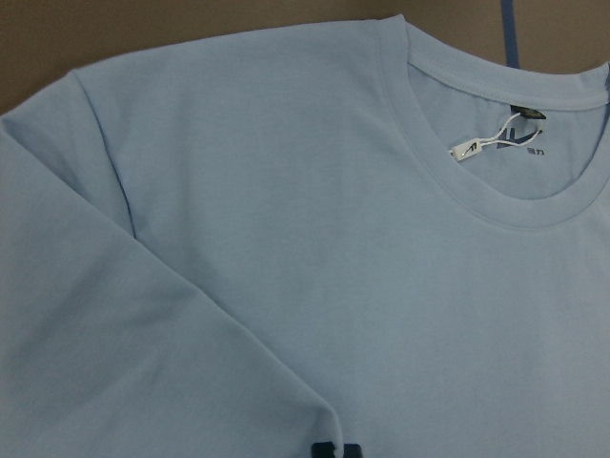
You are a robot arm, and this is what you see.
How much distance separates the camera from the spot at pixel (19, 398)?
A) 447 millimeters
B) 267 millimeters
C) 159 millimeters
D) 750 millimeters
C) 159 millimeters
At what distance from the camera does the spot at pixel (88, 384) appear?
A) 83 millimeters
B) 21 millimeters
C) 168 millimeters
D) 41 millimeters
C) 168 millimeters
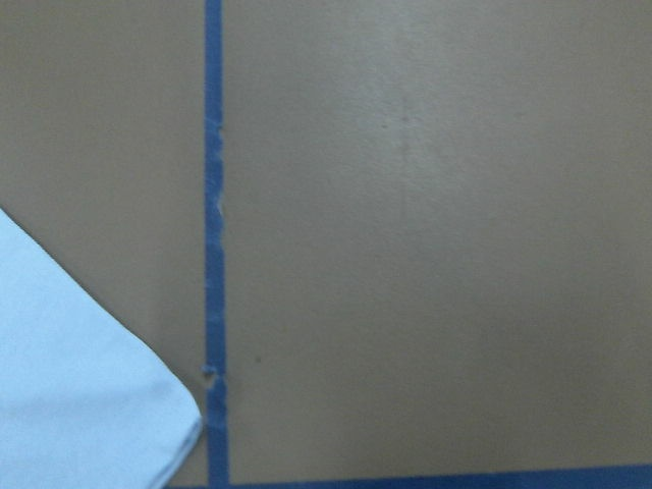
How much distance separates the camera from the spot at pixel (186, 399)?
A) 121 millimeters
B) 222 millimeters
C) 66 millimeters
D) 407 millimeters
B) 222 millimeters
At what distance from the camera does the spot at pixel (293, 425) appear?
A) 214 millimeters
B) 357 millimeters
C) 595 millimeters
A) 214 millimeters
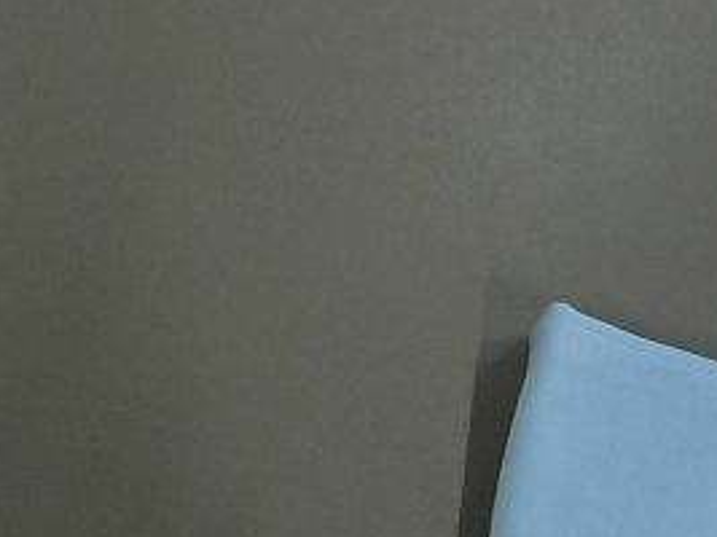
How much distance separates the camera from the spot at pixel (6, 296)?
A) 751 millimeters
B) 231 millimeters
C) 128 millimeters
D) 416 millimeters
B) 231 millimeters
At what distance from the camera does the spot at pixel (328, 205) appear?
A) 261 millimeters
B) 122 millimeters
A) 261 millimeters
